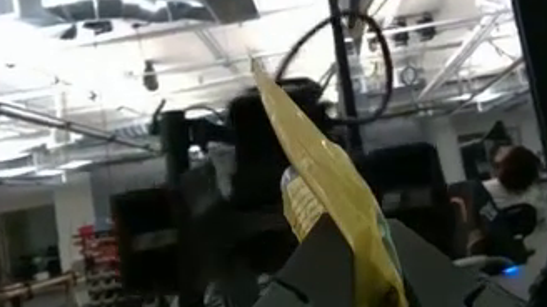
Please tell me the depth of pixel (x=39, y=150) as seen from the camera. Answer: 5.60 meters
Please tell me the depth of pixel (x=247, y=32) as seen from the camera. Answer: 5.02 meters
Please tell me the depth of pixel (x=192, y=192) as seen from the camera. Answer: 0.30 meters
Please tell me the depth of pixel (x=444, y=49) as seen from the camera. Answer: 5.17 meters
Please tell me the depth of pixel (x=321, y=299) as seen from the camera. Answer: 0.07 meters
